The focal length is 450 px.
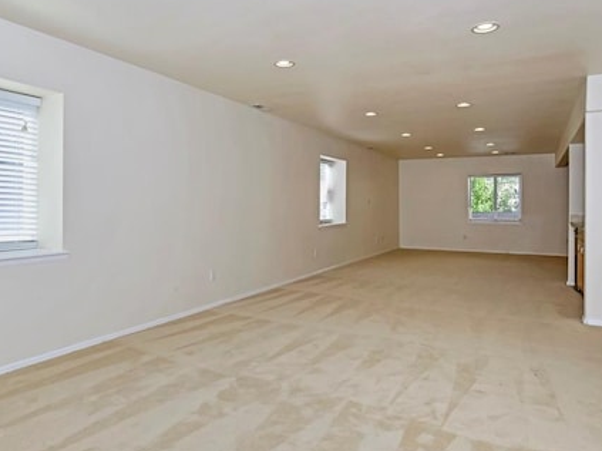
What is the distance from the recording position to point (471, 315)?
5.05 m

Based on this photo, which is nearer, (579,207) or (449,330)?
(449,330)

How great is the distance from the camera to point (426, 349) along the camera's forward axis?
381 centimetres

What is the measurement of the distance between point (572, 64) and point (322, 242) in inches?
186

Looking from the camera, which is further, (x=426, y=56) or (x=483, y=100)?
(x=483, y=100)

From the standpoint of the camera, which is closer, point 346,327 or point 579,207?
point 346,327

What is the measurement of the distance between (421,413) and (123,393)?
1.82m

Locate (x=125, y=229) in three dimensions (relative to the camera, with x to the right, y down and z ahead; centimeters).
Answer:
(-162, 4, 408)

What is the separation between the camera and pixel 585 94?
4718 mm

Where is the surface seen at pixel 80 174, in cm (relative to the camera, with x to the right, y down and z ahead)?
(-183, -42, 364)

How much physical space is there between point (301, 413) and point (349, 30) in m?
2.59

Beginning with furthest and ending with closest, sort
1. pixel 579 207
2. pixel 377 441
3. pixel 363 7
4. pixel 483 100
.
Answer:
1. pixel 579 207
2. pixel 483 100
3. pixel 363 7
4. pixel 377 441

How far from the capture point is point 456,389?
3.01 m

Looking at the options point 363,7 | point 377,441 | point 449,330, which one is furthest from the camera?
point 449,330

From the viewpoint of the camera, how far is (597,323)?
186 inches

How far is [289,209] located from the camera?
6.80 meters

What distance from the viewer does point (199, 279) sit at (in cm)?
499

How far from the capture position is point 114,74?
3.89 metres

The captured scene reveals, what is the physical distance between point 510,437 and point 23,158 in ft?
12.6

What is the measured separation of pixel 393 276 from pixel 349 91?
12.0ft

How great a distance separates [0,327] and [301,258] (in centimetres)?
462

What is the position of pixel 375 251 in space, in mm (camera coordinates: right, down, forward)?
(1739, 601, 10789)

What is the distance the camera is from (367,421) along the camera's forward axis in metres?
2.53
